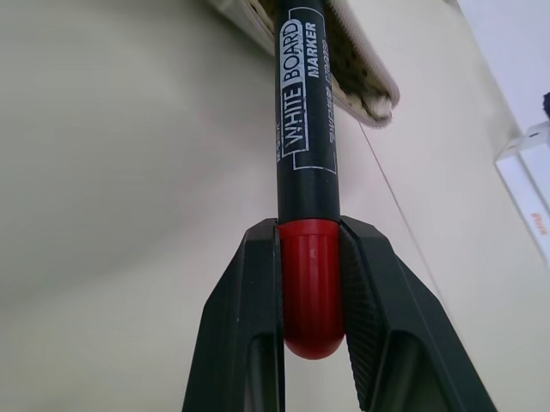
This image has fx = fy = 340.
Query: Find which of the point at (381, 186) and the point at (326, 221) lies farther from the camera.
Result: the point at (381, 186)
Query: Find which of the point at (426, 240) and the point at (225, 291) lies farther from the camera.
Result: the point at (426, 240)
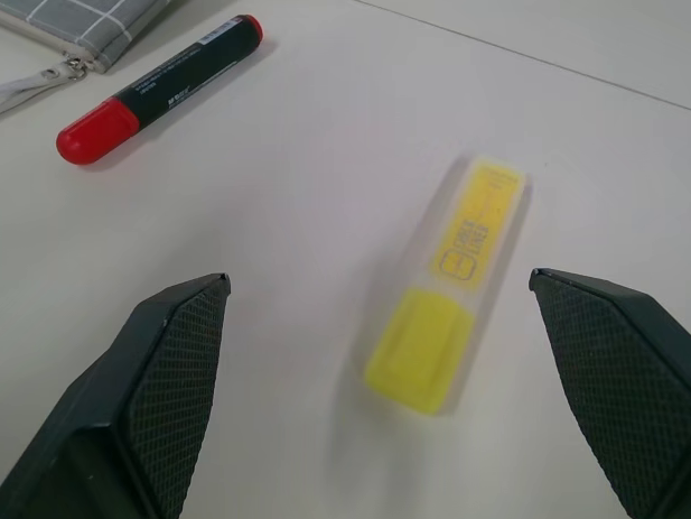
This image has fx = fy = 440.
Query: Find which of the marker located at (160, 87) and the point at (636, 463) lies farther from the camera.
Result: the marker located at (160, 87)
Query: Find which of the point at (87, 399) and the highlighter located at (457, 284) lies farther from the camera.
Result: the highlighter located at (457, 284)
